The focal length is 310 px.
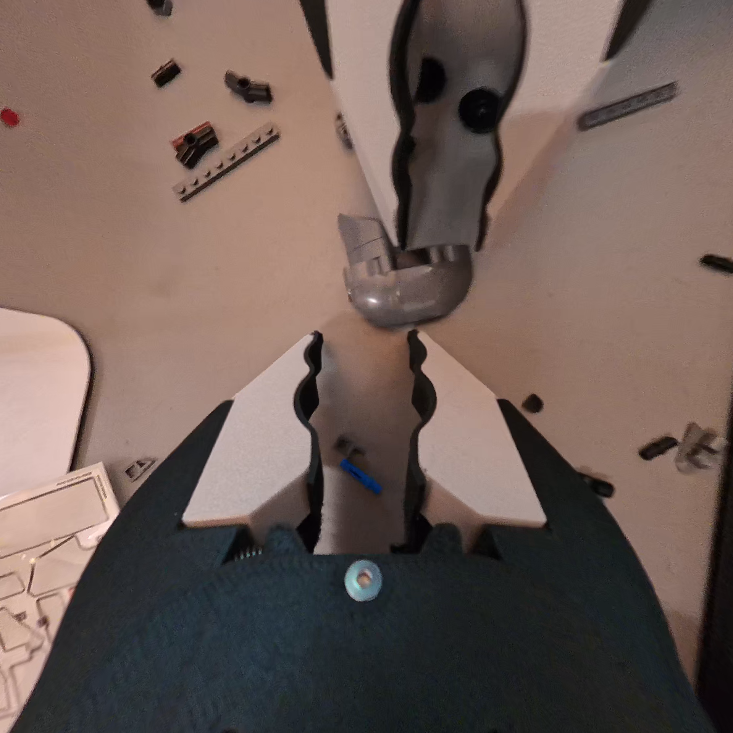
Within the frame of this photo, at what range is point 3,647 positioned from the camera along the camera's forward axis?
0.16 meters

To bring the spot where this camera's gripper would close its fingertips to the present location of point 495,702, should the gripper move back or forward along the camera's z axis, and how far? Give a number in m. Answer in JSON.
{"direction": "back", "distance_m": 0.114}

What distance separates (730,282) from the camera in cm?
15.2

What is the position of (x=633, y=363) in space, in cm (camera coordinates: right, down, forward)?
(13.3, -0.1, 15.4)

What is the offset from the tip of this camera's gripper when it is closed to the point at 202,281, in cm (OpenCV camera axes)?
(-8.9, -3.1, 1.5)

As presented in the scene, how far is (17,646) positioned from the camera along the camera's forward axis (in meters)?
0.16

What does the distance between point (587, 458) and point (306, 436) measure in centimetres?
14.8

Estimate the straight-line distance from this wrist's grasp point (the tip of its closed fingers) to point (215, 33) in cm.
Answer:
19.0

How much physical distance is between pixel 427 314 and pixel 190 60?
0.638 feet

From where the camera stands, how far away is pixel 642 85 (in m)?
0.16

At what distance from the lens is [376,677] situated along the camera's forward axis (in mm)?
40

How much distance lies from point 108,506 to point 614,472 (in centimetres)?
25.5

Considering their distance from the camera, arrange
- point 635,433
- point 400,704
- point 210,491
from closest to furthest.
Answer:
point 400,704 → point 210,491 → point 635,433

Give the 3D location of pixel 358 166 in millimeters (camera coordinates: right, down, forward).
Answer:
(-4, -107, 165)

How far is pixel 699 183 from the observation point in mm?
155

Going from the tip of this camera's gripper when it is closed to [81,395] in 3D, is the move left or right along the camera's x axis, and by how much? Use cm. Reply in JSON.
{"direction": "left", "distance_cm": 15.1}

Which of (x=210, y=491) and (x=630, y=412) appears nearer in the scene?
(x=210, y=491)

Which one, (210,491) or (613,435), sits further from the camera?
(613,435)

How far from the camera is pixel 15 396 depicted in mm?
165

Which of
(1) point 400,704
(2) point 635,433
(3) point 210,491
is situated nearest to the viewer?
(1) point 400,704

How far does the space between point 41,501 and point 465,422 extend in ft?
0.68

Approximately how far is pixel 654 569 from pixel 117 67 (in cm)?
38.7

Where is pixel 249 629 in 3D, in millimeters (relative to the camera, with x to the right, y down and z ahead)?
(-17, 38, 44)

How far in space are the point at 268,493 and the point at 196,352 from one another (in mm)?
126

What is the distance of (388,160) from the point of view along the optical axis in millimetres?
109

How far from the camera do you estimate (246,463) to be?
7.3 centimetres
